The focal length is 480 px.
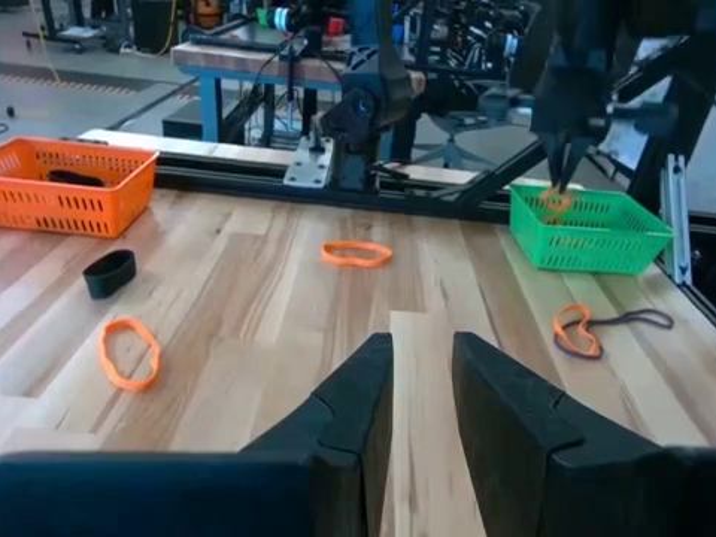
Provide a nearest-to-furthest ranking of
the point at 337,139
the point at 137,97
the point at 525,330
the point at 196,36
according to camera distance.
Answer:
1. the point at 525,330
2. the point at 337,139
3. the point at 196,36
4. the point at 137,97

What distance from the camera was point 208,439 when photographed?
11.53 inches

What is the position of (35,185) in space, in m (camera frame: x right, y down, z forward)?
(-0.288, -0.074, 0.445)

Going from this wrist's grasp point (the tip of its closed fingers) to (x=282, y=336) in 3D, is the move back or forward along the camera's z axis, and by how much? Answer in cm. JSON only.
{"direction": "forward", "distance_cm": 27.2}

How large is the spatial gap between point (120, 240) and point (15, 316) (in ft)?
0.419

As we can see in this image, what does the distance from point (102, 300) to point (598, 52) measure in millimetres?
468

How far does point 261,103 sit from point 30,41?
166.07 inches

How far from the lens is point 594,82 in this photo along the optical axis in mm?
406

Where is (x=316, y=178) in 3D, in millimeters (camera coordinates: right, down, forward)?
(-50, -113, 609)

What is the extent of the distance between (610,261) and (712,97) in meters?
0.221

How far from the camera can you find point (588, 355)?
0.385 metres

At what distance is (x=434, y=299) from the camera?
442mm

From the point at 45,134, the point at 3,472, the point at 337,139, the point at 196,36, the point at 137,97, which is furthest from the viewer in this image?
the point at 137,97

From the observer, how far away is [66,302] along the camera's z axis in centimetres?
39.2

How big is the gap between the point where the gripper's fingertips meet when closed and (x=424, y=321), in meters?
0.306

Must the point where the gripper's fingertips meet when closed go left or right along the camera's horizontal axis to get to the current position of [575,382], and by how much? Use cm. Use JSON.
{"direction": "right", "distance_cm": 15.1}

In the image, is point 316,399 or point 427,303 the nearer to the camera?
point 316,399

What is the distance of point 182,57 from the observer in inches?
60.16

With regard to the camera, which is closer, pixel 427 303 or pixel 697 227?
pixel 427 303

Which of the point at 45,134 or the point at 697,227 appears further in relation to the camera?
the point at 45,134

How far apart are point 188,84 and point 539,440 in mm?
5030

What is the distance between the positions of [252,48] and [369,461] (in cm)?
171.3

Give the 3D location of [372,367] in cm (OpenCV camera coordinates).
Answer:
(0.3, 1.7, 8.5)

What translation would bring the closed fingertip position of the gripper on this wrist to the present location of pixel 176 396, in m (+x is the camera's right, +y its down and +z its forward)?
(-0.134, 0.063, 0.211)

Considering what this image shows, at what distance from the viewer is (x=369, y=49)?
51.8 centimetres

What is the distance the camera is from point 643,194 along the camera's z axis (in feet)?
1.868

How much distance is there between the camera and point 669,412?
340 millimetres
